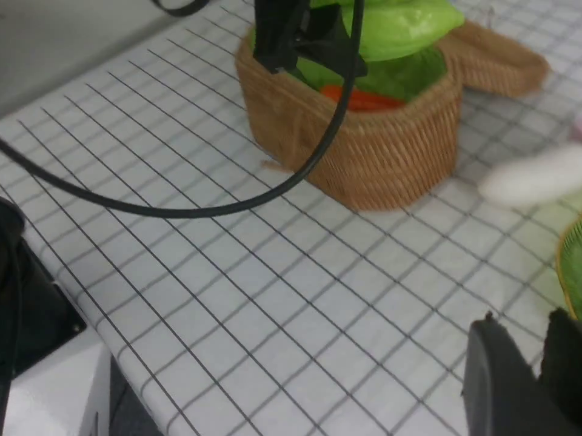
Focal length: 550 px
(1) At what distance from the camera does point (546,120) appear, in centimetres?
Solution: 69 cm
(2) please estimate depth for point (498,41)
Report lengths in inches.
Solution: 29 in
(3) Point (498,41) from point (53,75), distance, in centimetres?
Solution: 70 cm
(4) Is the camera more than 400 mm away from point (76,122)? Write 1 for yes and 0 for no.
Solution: 1
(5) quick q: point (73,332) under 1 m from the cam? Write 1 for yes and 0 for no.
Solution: 1
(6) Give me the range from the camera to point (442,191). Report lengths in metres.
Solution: 0.64 m
